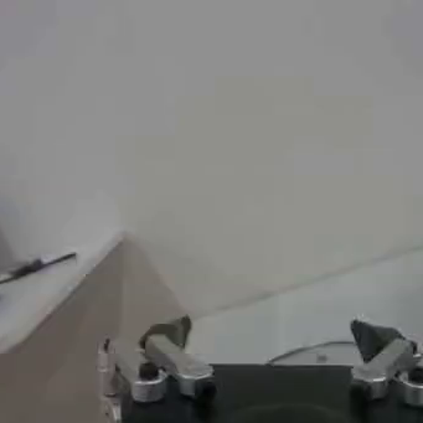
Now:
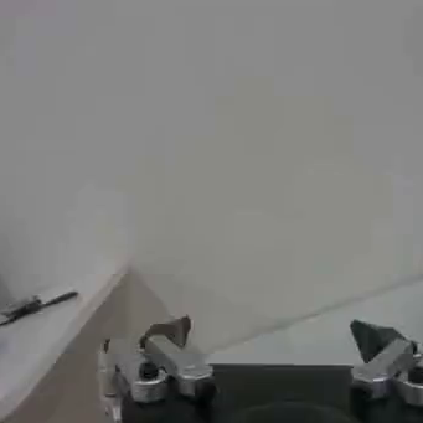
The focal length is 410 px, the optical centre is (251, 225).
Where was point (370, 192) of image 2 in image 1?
[354, 171]
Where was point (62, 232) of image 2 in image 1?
[64, 200]
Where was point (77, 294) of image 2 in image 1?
[76, 255]
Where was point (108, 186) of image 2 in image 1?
[107, 157]
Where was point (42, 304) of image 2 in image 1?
[43, 264]
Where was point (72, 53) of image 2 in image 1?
[76, 29]
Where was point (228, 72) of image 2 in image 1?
[223, 52]
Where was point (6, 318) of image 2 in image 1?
[10, 275]
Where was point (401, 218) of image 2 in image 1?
[382, 197]
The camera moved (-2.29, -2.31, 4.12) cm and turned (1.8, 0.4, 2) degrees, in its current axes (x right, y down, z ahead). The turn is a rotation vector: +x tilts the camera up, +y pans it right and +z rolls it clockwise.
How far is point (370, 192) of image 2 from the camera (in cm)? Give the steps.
Same point in image 1: (354, 171)
Lens distortion: small
Corrected for the turn = (354, 171) rotated by (-1.8, -0.4, -2) degrees = (349, 181)
Disparity in x = 349 − 370 = -21 px
Pixels from centre = 349 − 251 = 98 px
Depth = (focal length × move right − pixels from centre × move ahead) / disparity = (410 × (-2.29) − 98 × 4.12) / (-21) = (-938.9 − 403.76) / (-21) = -1342.66 / (-21) = 63.9 cm
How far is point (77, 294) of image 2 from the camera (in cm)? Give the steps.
Same point in image 1: (76, 255)
Lens distortion: small
Corrected for the turn = (76, 255) rotated by (-1.8, -0.4, -2) degrees = (73, 274)
Disparity in y = 274 − 294 = -20 px
Pixels from centre = 274 − 225 = 49 px
Depth = (focal length × move down − pixels from centre × move ahead) / disparity = (410 × (-2.31) − 49 × 4.12) / (-20) = (-947.1 − 201.88) / (-20) = -1148.98 / (-20) = 57.4 cm
